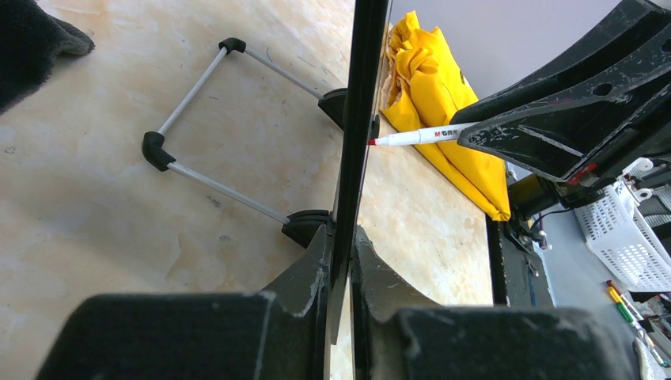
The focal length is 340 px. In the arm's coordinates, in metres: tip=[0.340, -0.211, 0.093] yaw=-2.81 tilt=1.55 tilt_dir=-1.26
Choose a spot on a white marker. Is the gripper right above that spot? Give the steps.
White marker: at (437, 134)
Where the gripper would land: (257, 296)
Gap right in the image ≈ 0.063 m
Gap up in the image ≈ 0.088 m
Image right, in the arm's axes = (cos(yaw), sin(yaw)) = (cos(-2.81), sin(-2.81)) = (-0.946, -0.326)
Image up, in the arm's axes = (-sin(yaw), cos(yaw)) = (0.326, -0.946)
Move = gap right × image right + gap up × image up = 0.063 × (-0.946, -0.326) + 0.088 × (0.326, -0.946) = (-0.031, -0.104) m
New position = tip + move = (0.340, -0.211) + (-0.031, -0.104) = (0.309, -0.315) m
Distance to move = √((-0.031)² + (-0.104)²) = 0.109 m
Lined up (within 0.02 m)? 0.109 ≥ 0.02, so no
